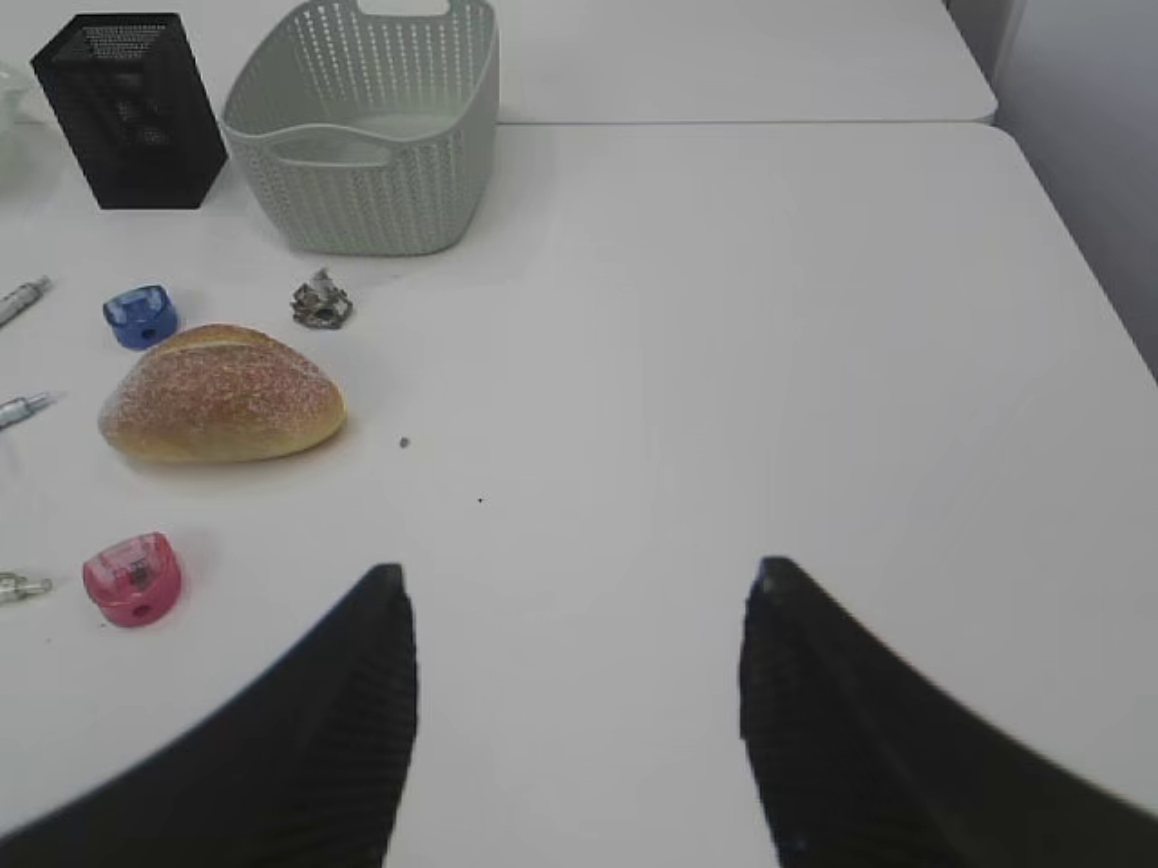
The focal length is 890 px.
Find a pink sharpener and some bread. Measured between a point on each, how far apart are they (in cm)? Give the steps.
Pink sharpener: at (134, 577), depth ≈ 39.8 cm
Bread: at (223, 393), depth ≈ 42.1 cm
Gap across the image ≈ 8.7 cm
Depth gap = 42.1 − 39.8 = 2.3 cm
Straight-line distance = √(gap across the image² + depth gap²) = √(8.7² + 2.3²) = 9.0 cm
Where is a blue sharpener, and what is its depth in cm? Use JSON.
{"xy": [142, 315], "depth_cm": 52.2}
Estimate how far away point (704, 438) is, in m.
0.470
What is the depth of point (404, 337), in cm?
53.2
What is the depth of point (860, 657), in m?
0.090
